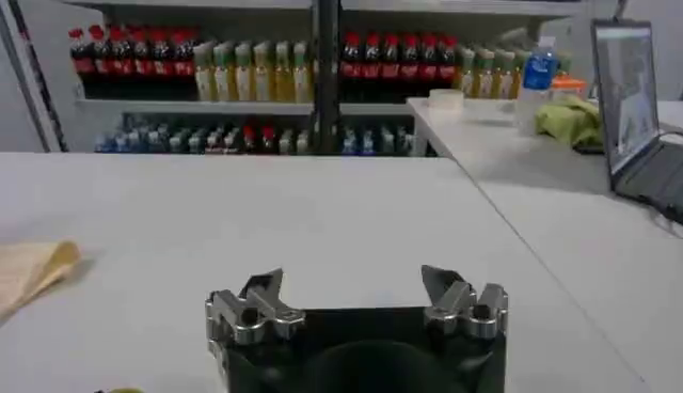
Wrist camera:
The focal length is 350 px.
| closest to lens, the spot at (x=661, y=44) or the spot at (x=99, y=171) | The spot at (x=99, y=171) |
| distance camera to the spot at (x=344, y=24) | 145.7 cm |
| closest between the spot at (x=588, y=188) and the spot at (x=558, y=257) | The spot at (x=558, y=257) |
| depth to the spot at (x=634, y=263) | 37.8 cm |
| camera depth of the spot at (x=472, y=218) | 45.8 cm |
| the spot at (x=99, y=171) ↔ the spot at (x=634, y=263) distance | 73.4 cm |
